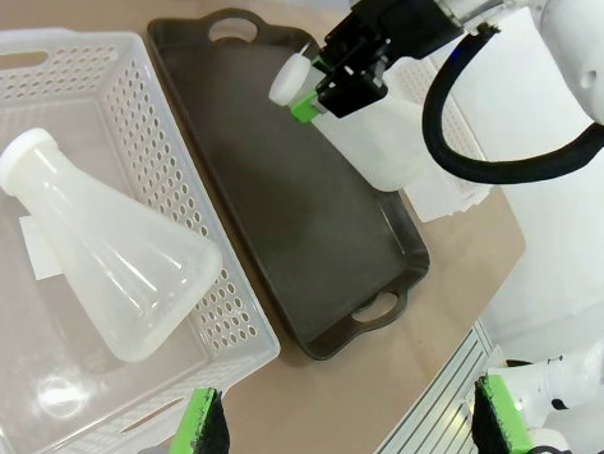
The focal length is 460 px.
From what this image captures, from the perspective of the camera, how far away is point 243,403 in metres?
0.37

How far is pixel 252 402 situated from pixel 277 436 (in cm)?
4.1

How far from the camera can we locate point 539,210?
1521mm

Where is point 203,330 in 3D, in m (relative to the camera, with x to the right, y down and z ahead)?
(-0.082, 0.084, 0.369)

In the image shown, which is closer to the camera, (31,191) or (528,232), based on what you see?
(31,191)

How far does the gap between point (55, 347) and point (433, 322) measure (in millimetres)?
486

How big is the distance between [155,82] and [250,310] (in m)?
0.20

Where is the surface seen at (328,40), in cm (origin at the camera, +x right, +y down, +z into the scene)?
(2.2, -16.6, 38.9)

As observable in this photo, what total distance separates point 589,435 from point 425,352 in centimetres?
140.1

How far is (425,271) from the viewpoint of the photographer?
59.6cm

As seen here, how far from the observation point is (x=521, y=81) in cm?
143.3

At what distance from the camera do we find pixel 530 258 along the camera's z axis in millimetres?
1587

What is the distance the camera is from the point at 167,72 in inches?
17.56

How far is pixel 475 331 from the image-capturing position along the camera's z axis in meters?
0.98

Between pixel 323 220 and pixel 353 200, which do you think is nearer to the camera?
pixel 323 220

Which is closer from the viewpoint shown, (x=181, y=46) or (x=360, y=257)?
(x=181, y=46)

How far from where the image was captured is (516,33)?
55.01 inches

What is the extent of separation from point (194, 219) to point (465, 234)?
22.62 inches

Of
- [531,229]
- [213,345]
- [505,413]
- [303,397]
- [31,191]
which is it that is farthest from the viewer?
[531,229]

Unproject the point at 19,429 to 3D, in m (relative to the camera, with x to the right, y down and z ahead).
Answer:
(-0.192, 0.130, 0.249)

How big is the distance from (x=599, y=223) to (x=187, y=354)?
1.53 m

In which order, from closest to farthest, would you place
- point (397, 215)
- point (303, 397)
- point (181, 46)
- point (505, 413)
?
point (505, 413), point (303, 397), point (181, 46), point (397, 215)

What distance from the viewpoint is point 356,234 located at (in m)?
0.57
